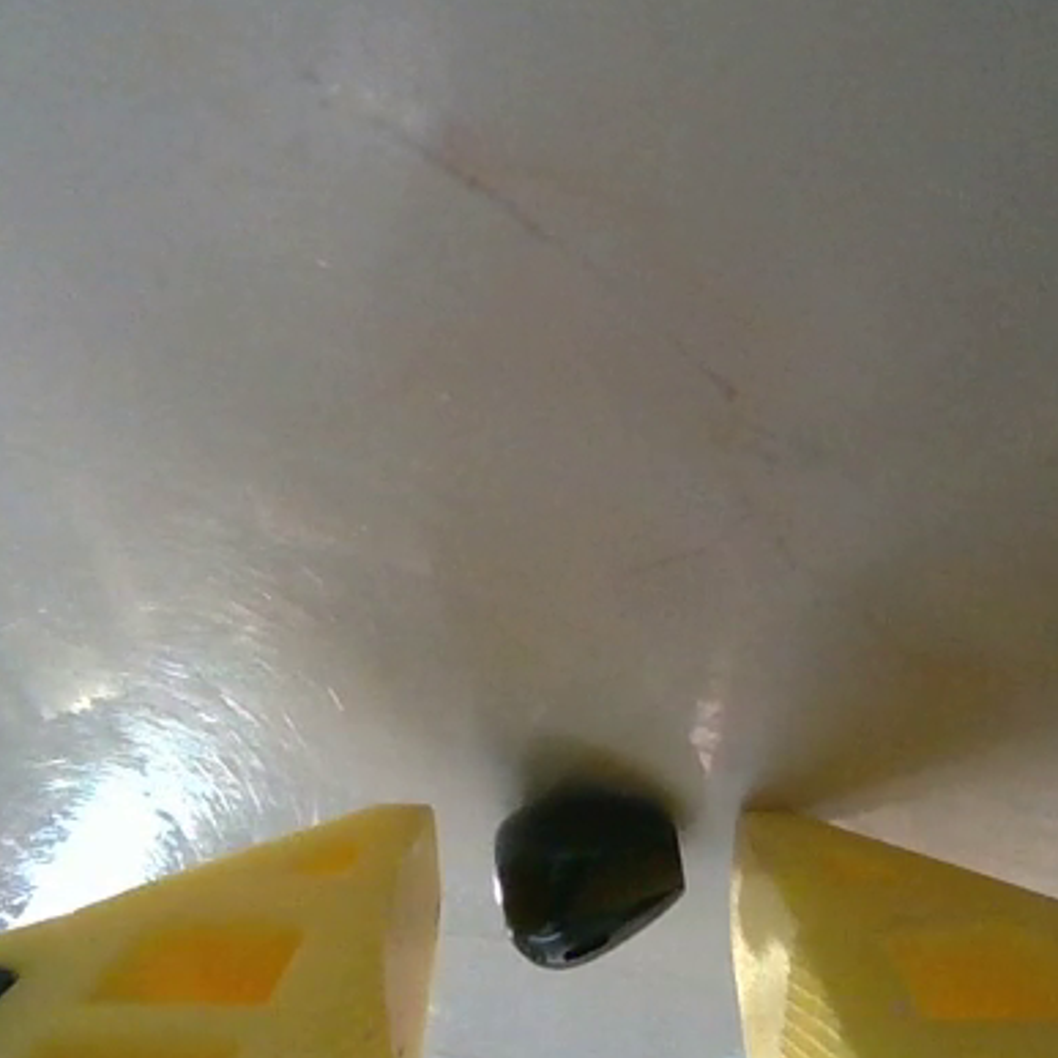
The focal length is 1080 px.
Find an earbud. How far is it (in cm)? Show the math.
Position in the image: (591, 870)
Edge pixels: (498, 893), (680, 833)
Size in the image = √((680 - 498)² + (893 - 833)²) = 192 px
Real size ≈ 1.6 cm
Depth = focal length × real size / size in the image = 1080 × 1.6 / 192 = 9.0 cm
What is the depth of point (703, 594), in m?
0.07
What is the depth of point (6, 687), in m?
0.12
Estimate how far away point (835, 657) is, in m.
0.07
